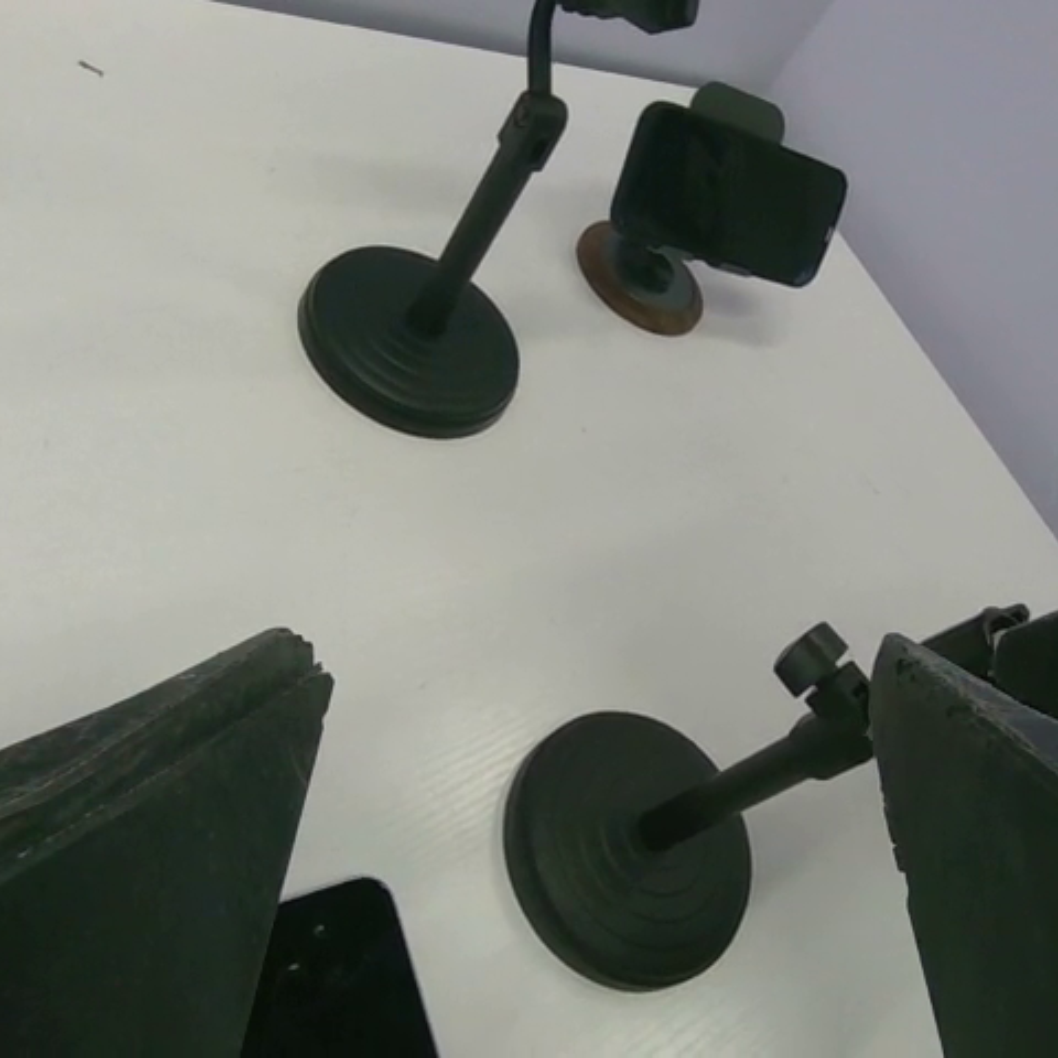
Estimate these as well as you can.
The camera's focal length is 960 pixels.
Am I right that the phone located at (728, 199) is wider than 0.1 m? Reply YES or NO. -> NO
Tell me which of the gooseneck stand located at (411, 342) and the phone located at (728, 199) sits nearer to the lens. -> the gooseneck stand
